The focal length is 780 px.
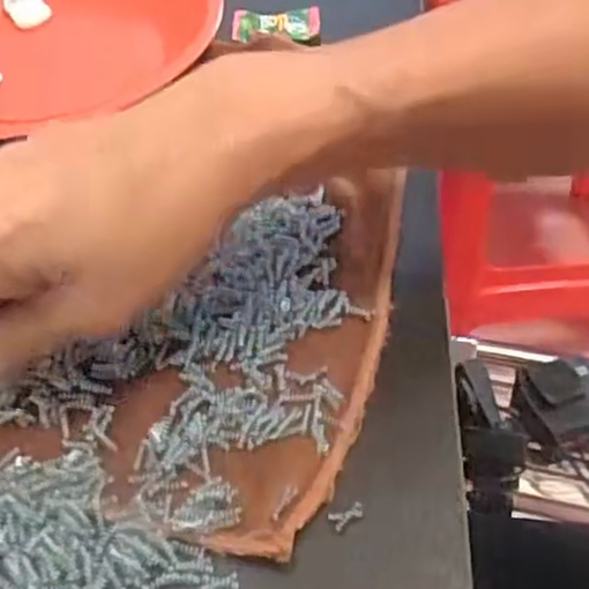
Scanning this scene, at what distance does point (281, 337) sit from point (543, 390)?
49.3cm

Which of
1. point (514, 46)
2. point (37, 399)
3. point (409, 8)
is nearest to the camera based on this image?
point (514, 46)

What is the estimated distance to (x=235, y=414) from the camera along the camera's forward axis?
0.913 feet

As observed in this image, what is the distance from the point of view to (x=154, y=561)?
246 millimetres

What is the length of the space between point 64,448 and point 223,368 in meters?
0.063

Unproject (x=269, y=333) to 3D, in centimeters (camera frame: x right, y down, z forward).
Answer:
(-0.9, 1.5, 29.8)

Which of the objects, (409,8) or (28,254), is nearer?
(28,254)

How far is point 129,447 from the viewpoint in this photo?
0.892 feet

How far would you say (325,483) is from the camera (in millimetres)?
258

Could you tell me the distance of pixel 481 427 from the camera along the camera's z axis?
734mm

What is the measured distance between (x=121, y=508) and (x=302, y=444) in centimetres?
6.4

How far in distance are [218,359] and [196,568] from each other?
0.079 m

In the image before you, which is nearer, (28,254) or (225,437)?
(28,254)

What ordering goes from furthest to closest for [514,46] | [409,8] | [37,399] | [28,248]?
1. [409,8]
2. [37,399]
3. [514,46]
4. [28,248]

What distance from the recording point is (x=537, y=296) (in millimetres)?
1092

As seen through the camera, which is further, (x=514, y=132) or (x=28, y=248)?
(x=514, y=132)

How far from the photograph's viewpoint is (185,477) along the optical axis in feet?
0.863

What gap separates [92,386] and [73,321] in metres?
0.047

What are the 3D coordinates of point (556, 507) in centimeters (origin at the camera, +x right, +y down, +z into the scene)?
(23.6, 19.2, 70.7)

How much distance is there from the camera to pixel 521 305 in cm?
110.4

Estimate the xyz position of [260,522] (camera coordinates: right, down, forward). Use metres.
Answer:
(-0.011, 0.073, 0.251)

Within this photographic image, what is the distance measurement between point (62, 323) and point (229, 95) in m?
0.090

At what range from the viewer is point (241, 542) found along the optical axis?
245 millimetres
